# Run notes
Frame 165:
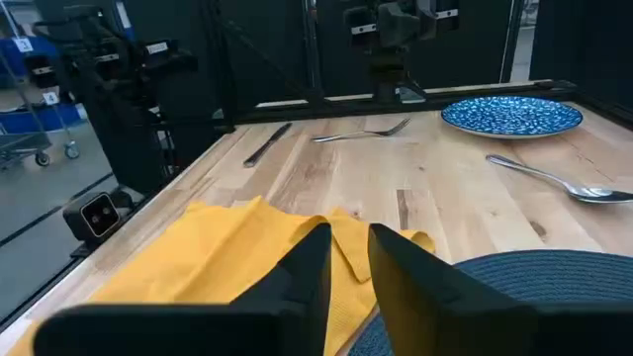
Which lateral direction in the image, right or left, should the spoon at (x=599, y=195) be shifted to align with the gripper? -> left
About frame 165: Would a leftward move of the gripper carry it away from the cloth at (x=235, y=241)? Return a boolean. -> False
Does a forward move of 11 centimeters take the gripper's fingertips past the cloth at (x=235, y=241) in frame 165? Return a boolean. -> False
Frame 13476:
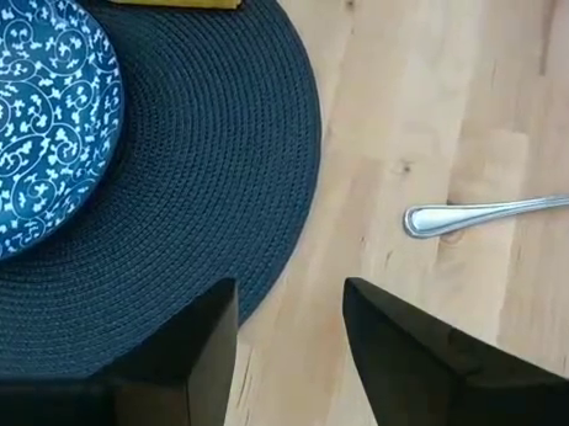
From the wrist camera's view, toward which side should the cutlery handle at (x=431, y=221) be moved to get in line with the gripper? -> left
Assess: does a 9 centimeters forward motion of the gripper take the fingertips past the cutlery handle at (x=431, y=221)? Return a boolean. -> False
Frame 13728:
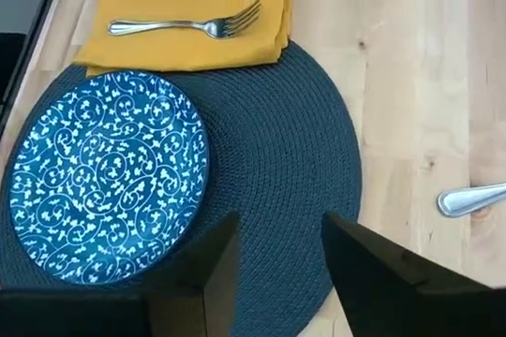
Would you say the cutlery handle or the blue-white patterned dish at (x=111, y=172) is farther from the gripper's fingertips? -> blue-white patterned dish
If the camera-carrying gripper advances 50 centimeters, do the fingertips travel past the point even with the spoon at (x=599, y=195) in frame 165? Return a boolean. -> True
